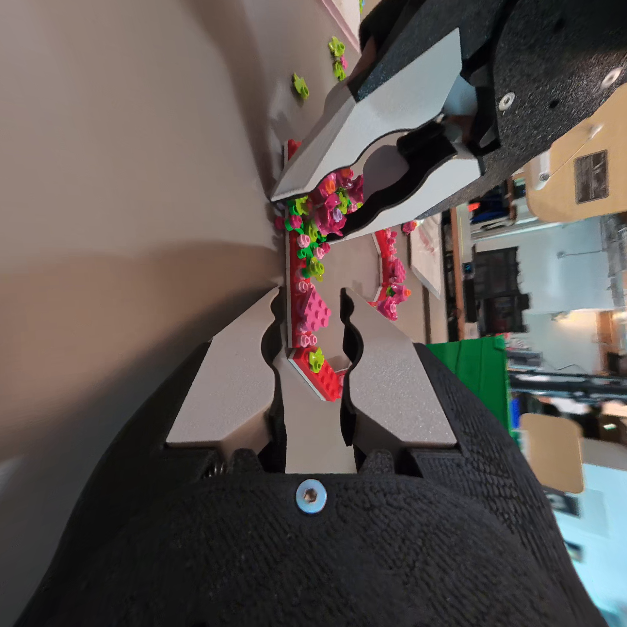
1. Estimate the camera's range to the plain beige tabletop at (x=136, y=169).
3.9 in
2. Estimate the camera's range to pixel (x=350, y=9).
9.9 in
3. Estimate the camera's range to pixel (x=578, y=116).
4.8 in
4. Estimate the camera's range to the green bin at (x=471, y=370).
12.7 in
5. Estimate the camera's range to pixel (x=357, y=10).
10.4 in
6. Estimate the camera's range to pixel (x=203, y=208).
4.7 in
